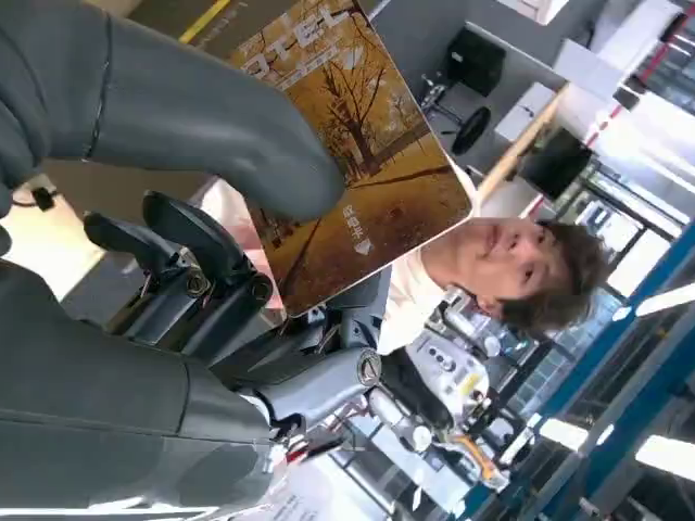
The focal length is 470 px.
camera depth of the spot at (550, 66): 2.7 m
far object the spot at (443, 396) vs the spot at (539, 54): The spot at (539, 54)
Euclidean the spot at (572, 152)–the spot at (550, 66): 0.5 m
